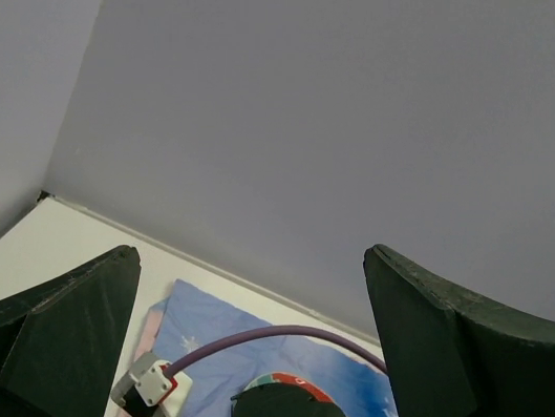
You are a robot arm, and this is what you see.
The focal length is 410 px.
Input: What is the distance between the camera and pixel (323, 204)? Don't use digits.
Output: Eighty-one centimetres
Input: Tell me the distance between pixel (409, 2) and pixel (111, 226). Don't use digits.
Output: Sixty-five centimetres
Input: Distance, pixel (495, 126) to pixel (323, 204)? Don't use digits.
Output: Thirty-four centimetres
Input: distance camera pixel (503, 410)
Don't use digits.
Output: Seven centimetres
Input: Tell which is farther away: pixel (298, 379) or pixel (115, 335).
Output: Pixel (298, 379)
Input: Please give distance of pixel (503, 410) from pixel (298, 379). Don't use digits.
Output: Sixty-six centimetres
